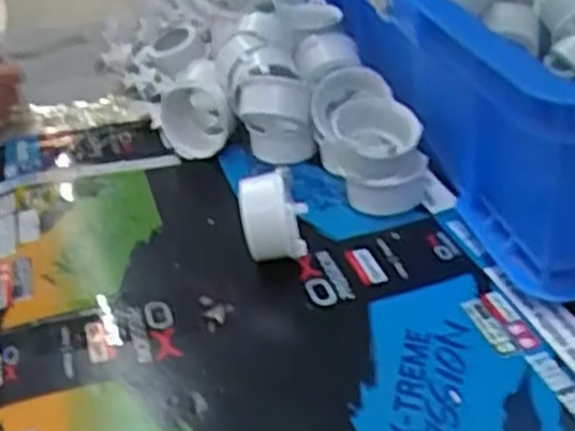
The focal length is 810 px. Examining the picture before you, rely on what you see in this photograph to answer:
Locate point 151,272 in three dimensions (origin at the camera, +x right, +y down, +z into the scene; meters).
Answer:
(-0.079, 0.033, 0.473)

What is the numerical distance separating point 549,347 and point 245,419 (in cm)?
15.3

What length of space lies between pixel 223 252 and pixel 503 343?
171 millimetres

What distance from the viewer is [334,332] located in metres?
0.422

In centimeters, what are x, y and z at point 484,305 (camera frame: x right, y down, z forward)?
(10.3, 4.7, 42.9)

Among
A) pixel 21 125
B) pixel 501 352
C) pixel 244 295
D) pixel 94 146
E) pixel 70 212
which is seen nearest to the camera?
pixel 501 352

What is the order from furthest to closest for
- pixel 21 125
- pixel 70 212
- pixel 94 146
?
pixel 21 125 → pixel 94 146 → pixel 70 212

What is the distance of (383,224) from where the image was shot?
0.509 meters

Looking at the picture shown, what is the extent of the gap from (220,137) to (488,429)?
327 millimetres

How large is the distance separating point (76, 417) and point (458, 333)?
0.631ft

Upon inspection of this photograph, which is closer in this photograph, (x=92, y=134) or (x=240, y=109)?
(x=240, y=109)

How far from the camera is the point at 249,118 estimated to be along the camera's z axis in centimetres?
56.7

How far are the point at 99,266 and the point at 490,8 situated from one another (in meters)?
0.338

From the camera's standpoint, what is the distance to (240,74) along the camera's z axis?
1.862 ft

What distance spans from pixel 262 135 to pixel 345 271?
0.505 feet

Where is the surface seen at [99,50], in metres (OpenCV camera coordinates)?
(-0.173, -0.151, 0.745)

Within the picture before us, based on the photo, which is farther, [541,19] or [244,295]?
[541,19]

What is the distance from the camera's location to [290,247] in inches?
18.90

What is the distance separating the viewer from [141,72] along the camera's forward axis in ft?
2.463

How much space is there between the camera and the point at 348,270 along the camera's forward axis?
0.473 metres

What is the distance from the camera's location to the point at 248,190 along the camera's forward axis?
45.7 centimetres

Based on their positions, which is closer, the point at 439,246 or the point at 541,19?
the point at 439,246

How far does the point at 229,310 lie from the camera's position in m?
0.441
